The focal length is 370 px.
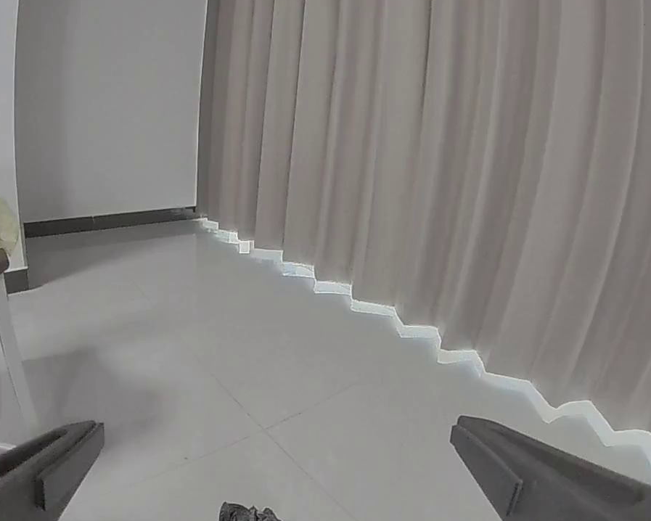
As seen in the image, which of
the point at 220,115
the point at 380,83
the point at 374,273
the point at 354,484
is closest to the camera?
the point at 354,484

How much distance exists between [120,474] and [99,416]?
189 millimetres

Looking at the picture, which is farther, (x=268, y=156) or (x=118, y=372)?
(x=268, y=156)

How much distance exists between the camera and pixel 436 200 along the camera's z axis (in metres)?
1.204

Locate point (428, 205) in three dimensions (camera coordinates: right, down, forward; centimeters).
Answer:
(33.8, -17.6, 121.4)

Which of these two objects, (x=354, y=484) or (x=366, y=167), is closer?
(x=354, y=484)

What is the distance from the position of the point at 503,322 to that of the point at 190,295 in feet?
3.634

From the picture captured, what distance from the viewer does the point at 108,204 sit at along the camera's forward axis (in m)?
1.974

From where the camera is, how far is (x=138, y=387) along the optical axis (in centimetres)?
87.5

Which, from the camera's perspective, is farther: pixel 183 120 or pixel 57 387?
pixel 183 120

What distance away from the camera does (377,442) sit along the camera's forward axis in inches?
33.00

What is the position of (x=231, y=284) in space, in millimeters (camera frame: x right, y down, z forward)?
(-399, 103, 1573)

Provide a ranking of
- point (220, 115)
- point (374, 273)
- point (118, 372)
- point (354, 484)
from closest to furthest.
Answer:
point (354, 484), point (118, 372), point (374, 273), point (220, 115)

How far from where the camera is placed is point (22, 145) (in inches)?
60.29

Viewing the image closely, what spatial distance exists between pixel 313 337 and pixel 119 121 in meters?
1.665

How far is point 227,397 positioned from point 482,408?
2.284 ft

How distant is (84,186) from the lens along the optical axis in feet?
6.052

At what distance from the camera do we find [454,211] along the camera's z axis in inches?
47.84

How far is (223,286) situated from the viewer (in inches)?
60.34

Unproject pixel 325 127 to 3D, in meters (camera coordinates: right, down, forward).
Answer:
(0.007, -0.570, 1.561)

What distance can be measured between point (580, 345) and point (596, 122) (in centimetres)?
58.5

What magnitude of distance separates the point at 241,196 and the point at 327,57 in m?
0.854

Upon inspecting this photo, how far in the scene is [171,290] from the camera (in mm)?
1424
